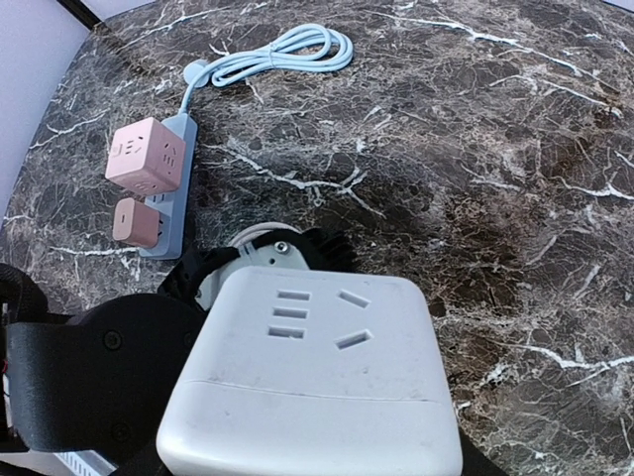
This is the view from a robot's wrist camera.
In this image, the depth of the white socket block @ 317,367 is roughly 6 centimetres.
Seen from the camera, the blue power strip @ 176,218 lies at a depth of 34 centimetres.
Measured point to point, the blue power strip @ 176,218 and the white socket block @ 317,367 are 32 centimetres apart.
The distance between the lens and the surface at 396,366 is 6 centimetres.
Depth-wise, of the surface at 488,390 and the surface at 161,240, the nearer is the surface at 488,390.
